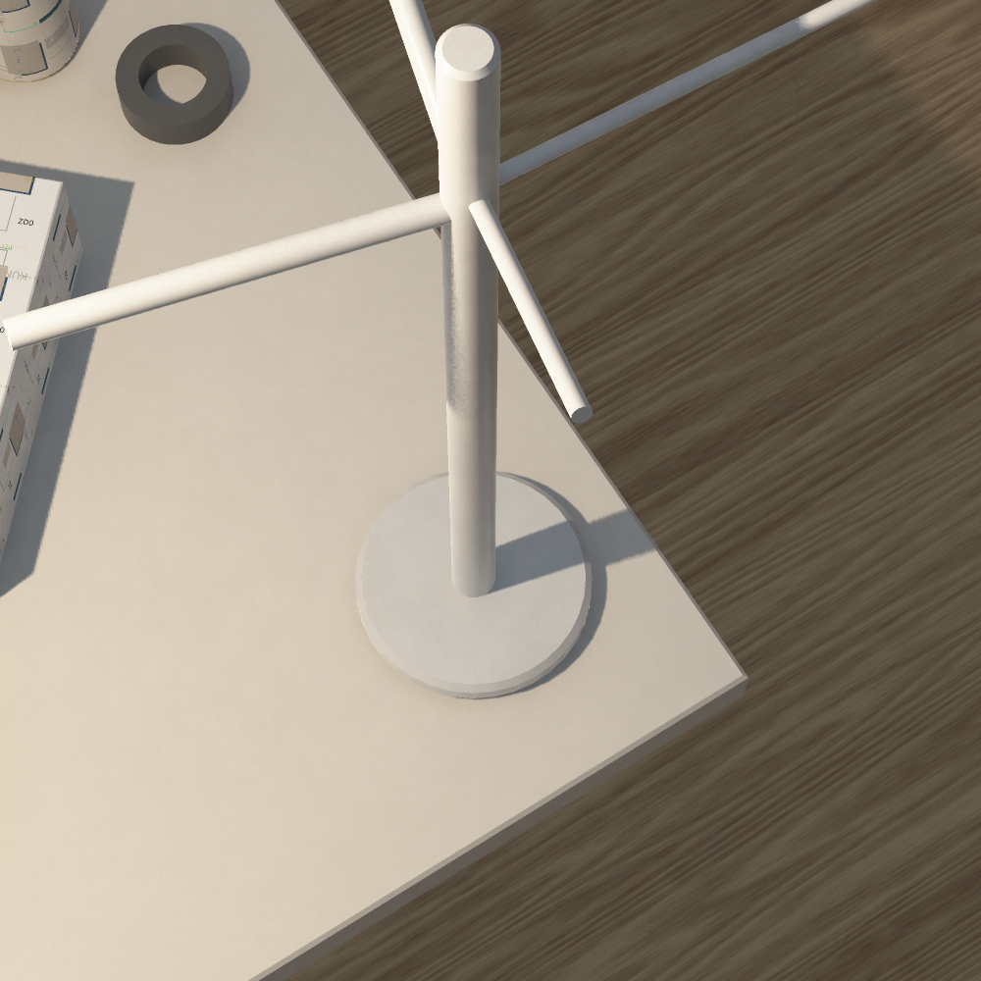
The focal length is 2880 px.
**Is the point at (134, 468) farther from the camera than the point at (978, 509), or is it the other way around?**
the point at (978, 509)

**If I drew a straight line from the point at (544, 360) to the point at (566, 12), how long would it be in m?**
1.54 meters

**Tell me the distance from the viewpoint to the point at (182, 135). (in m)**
1.34 meters

